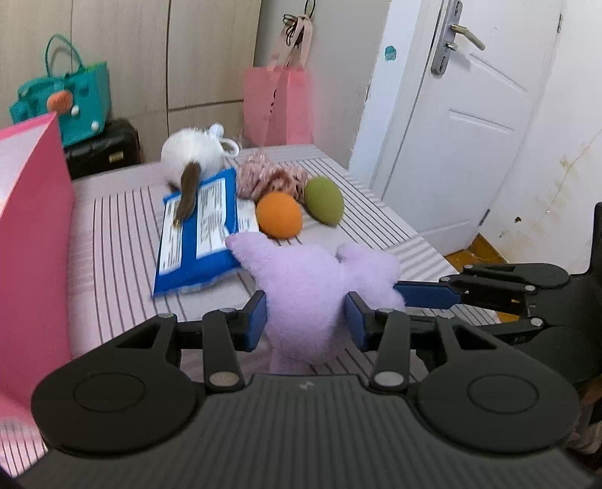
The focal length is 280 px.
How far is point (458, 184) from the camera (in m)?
0.91
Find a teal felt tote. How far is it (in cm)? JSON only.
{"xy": [86, 99], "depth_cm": 53.7}
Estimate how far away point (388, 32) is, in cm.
44.8
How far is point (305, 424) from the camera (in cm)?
4.6
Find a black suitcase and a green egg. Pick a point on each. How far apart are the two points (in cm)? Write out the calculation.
Black suitcase: pixel (116, 148), depth: about 66.9 cm
Green egg: pixel (324, 204), depth: about 28.9 cm
Gap in the image plane: about 61.9 cm
Depth gap = 66.9 - 28.9 = 38.0 cm
Distance = sqrt(gap in the image plane^2 + depth gap^2) = sqrt(61.9^2 + 38.0^2) = 72.6 cm
